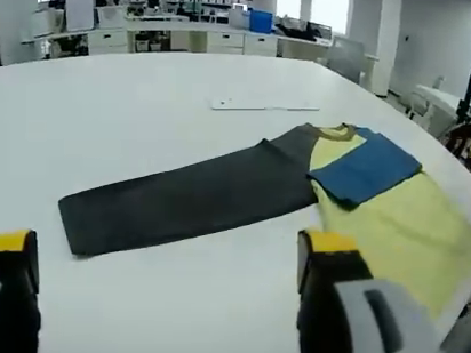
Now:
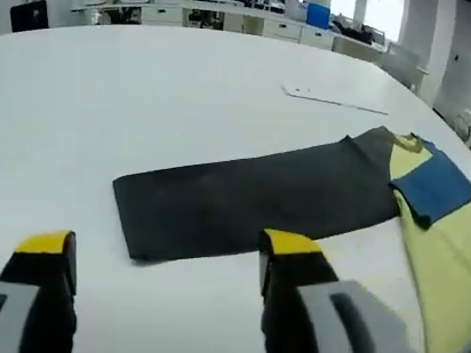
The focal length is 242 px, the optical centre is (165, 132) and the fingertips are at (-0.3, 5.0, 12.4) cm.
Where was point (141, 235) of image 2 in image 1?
[81, 239]
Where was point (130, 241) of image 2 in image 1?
[73, 243]
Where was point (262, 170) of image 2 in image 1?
[180, 179]
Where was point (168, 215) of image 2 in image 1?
[102, 222]
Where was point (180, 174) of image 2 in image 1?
[111, 189]
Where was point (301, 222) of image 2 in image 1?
[215, 218]
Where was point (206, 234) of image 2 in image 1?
[133, 233]
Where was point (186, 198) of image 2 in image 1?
[117, 207]
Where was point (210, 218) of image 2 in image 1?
[136, 221]
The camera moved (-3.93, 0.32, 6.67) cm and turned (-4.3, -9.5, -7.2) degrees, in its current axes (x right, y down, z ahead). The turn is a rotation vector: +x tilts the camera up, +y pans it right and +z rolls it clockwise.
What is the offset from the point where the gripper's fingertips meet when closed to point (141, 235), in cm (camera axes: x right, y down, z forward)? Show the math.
In image 1: (81, 239)
Lens distortion: too large to triangulate
Depth ~ 17.1 cm
Right of the camera ~ -1.8 cm
Down from the camera ~ 7.8 cm
Offset = (right, down, depth) - fingertips = (-1.8, 7.8, 17.1) - (-0.3, 5.0, 12.4) = (-1.5, 2.8, 4.7) cm
If I closed now, would that point be between the fingertips? no
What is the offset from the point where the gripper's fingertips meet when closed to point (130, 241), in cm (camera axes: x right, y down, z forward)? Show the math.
In image 1: (73, 243)
Lens distortion: too large to triangulate
Depth ~ 16.6 cm
Right of the camera ~ -2.6 cm
Down from the camera ~ 8.2 cm
Offset = (right, down, depth) - fingertips = (-2.6, 8.2, 16.6) - (-0.3, 5.0, 12.4) = (-2.3, 3.2, 4.2) cm
If I closed now, would that point be between the fingertips? no
